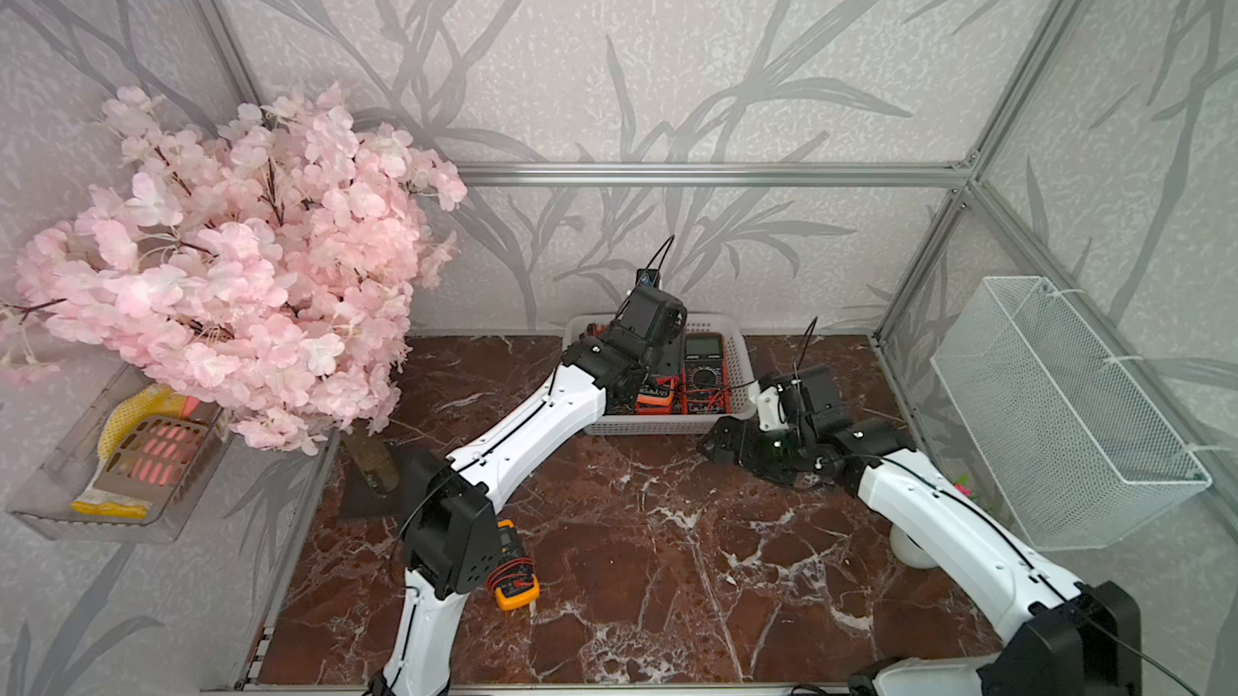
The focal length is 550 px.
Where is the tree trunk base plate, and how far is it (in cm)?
(377, 457), 90.6 cm
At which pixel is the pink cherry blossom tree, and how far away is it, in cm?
(267, 262), 46.6 cm
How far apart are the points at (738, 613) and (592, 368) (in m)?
0.498
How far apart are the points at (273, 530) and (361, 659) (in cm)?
30.0
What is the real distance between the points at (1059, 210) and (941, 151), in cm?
21.8
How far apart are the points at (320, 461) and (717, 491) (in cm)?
76.9
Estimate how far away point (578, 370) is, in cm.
61.3
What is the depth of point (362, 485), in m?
0.959
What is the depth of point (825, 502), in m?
0.973
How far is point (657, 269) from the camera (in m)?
0.750
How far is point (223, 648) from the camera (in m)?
0.832
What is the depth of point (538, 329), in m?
1.271
